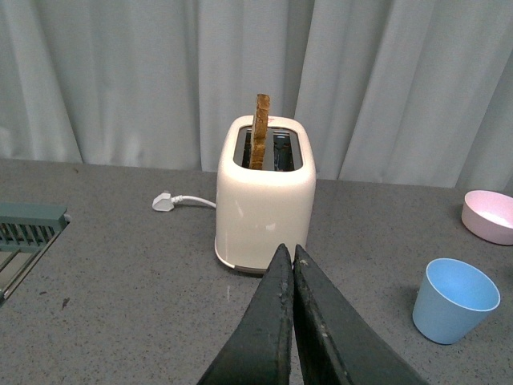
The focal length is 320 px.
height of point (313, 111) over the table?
Point (313, 111) is 15.2 centimetres above the table.
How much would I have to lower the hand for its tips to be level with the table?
The tool tip's height over the table is 27.9 centimetres.
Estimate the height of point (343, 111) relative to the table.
Point (343, 111) is 15.1 centimetres above the table.
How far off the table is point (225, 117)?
Point (225, 117) is 12.6 centimetres above the table.
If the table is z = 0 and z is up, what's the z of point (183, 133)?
Measured up from the table, point (183, 133) is at 8.3 centimetres.
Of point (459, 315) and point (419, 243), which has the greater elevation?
The one that's higher is point (459, 315).
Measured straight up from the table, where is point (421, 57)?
Measured up from the table, point (421, 57) is at 26.3 centimetres.
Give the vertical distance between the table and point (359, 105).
Point (359, 105) is 16.6 centimetres above the table.
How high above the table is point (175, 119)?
Point (175, 119) is 11.3 centimetres above the table.
